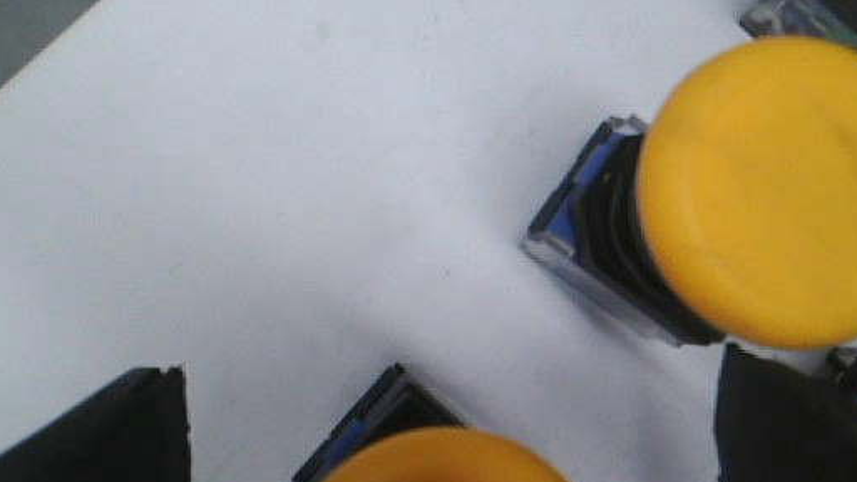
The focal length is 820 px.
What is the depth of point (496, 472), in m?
0.091
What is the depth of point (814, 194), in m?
0.099
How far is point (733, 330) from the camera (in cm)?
10.1
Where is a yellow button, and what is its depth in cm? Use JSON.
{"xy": [794, 194], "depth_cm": 9.9}
